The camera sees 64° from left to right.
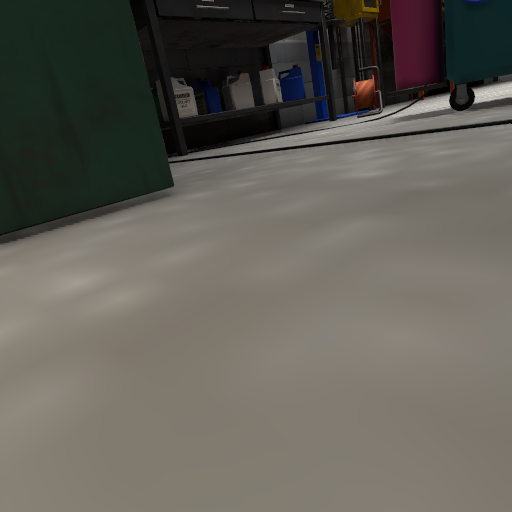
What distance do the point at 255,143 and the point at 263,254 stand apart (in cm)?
189.6

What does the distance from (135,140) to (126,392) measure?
0.655m

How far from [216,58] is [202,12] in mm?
923

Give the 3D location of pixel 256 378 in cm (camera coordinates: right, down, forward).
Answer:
(0.0, 5.3, 17.7)

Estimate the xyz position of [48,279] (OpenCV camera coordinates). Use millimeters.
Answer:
(-198, 22, 387)

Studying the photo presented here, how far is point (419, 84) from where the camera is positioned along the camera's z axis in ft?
5.599

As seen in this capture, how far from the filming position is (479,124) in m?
0.928

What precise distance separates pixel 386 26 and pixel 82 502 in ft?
17.506

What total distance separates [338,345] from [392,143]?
86.6 cm

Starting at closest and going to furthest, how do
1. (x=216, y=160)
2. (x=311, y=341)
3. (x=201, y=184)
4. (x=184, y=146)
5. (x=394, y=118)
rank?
1. (x=311, y=341)
2. (x=201, y=184)
3. (x=216, y=160)
4. (x=394, y=118)
5. (x=184, y=146)

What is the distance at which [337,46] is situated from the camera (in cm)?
415.5

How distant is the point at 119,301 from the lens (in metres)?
0.296

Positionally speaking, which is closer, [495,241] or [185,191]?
[495,241]

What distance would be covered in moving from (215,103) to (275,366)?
2.806 m

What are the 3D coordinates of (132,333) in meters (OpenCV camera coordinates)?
(-0.073, 0.046, 0.242)

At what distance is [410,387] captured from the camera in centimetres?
15.3

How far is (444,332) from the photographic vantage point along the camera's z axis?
18.4cm

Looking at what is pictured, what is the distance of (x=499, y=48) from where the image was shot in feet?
4.713

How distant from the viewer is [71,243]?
0.530 meters

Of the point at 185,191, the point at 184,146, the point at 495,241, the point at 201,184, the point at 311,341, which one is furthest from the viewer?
the point at 184,146

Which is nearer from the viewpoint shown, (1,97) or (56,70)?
(1,97)

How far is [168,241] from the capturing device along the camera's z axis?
0.443 meters

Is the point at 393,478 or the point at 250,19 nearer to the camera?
the point at 393,478
